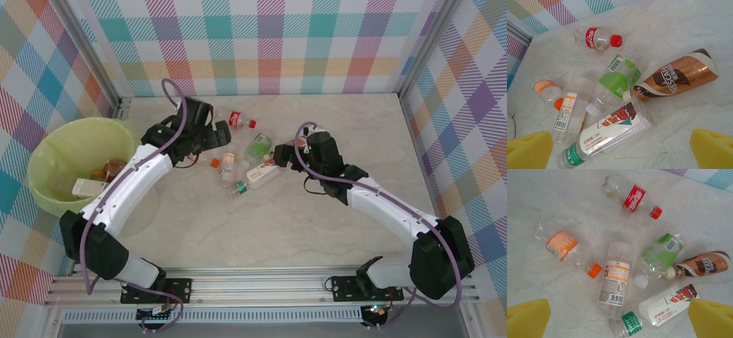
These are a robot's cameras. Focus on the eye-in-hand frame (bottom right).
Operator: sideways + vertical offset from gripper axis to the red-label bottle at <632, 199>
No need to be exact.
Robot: 34mm to the right; 46mm up
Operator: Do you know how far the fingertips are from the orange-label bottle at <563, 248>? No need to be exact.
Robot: around 199mm
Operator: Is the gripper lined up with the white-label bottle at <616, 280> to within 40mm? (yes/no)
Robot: no
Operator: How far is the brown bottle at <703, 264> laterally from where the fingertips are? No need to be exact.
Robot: 203mm to the right
